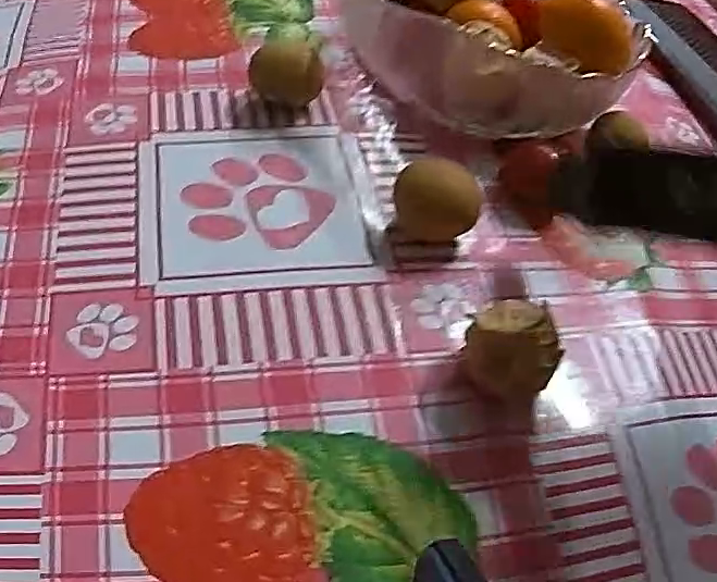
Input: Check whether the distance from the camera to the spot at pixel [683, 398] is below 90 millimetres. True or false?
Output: False
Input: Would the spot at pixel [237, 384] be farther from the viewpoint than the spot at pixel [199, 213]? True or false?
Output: False
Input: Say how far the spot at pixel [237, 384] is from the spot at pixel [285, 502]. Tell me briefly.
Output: roughly 34 millimetres
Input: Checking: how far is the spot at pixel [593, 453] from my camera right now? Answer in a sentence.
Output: It's 174 millimetres away.
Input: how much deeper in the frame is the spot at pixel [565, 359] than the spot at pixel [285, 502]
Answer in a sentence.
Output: It's 40 millimetres farther away.
